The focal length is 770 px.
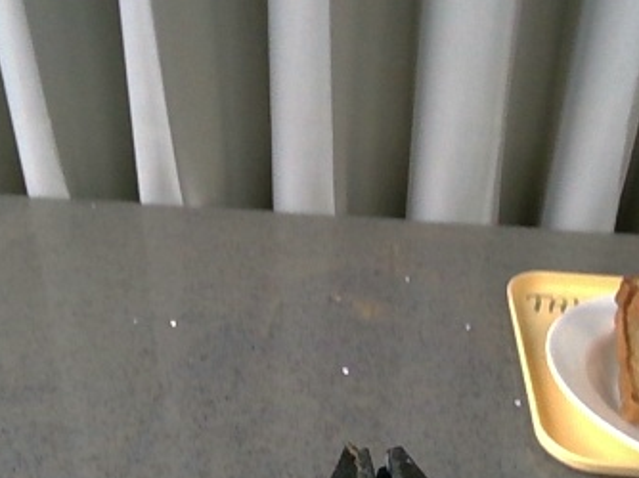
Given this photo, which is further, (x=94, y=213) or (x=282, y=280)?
(x=94, y=213)

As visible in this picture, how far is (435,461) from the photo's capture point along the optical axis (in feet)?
1.433

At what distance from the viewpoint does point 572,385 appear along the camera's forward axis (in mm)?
452

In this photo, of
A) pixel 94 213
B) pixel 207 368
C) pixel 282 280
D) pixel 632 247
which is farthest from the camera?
pixel 94 213

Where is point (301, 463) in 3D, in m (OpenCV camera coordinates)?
(-0.011, 0.131, 0.434)

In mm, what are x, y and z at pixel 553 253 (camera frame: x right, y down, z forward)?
(204, 14, 671)

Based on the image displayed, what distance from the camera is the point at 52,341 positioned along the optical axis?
0.545m

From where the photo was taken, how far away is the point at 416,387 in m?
0.500

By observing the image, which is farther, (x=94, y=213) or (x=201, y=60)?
(x=94, y=213)

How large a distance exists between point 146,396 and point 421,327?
8.15 inches

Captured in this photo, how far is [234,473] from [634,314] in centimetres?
25.8

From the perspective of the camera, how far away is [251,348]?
0.539 metres

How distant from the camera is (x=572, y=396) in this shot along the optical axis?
1.442 feet

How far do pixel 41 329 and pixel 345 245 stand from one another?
270 mm

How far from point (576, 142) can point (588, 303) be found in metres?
0.193

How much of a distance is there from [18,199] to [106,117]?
12.8cm

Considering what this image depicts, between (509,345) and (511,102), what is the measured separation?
227 mm

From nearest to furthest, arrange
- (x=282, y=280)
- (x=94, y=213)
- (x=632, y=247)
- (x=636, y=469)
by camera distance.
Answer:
1. (x=636, y=469)
2. (x=282, y=280)
3. (x=632, y=247)
4. (x=94, y=213)

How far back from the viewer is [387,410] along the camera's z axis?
1.567ft

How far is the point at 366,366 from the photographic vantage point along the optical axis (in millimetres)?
520

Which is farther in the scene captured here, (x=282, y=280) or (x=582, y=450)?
(x=282, y=280)

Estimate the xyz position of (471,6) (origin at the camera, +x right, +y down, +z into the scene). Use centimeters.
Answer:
(11.9, -18.1, 61.9)

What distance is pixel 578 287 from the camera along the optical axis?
0.605m
